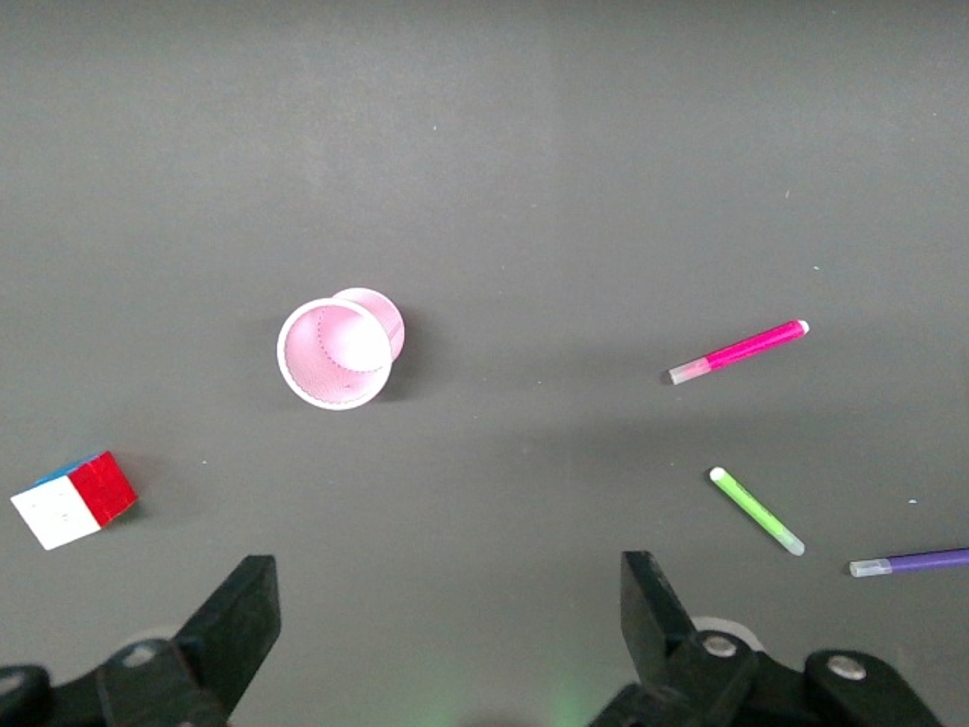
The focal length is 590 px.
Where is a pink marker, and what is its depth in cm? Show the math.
Pixel: (738, 350)
Endpoints: (666, 381), (807, 324)
Size in pixels = sqrt((807 - 666)**2 + (381 - 324)**2) = 152 px
Actual size ~ 13.9 cm
Distance = focal length * actual size / size in pixels = 590 * 13.9 / 152 = 54.0 cm
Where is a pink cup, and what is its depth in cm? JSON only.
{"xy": [339, 353], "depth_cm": 55.2}
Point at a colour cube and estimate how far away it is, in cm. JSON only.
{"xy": [73, 500], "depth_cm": 53.6}
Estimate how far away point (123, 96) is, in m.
0.501
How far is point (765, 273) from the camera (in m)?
0.538
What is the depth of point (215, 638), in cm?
11.7
